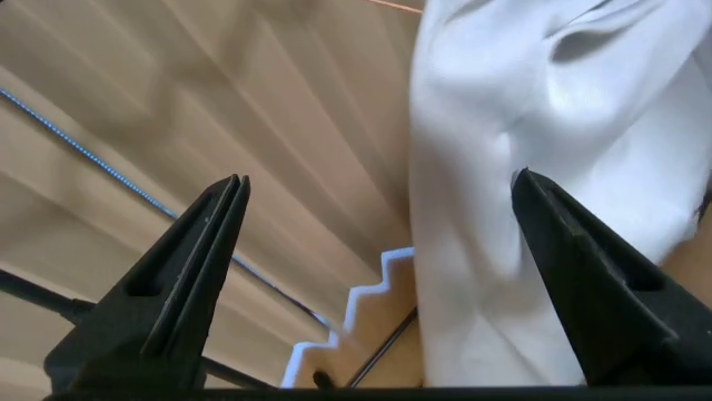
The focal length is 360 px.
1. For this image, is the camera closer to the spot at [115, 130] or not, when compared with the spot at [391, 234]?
yes
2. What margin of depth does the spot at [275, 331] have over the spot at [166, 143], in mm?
about 416mm
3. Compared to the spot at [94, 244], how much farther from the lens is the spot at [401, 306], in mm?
about 458mm
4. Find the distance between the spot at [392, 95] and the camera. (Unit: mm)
about 925mm
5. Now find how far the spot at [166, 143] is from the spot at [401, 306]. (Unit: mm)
about 818mm
